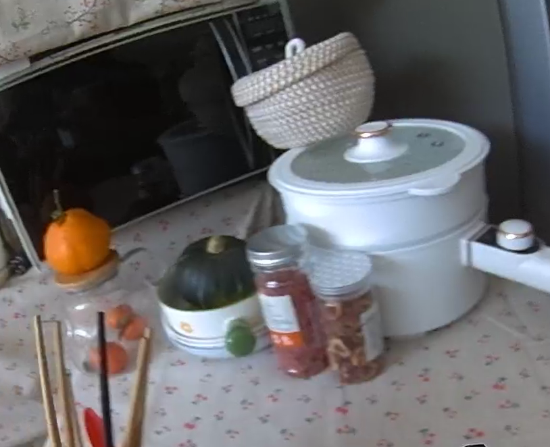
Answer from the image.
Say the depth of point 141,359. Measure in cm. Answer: around 26.6 centimeters
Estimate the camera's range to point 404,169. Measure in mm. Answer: around 465 millimeters
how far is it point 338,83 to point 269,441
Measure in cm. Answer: around 38.5 centimeters
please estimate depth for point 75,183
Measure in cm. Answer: around 62.8 centimeters
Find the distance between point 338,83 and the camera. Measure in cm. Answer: around 54.9 centimeters
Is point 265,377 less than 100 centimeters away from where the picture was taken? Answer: yes
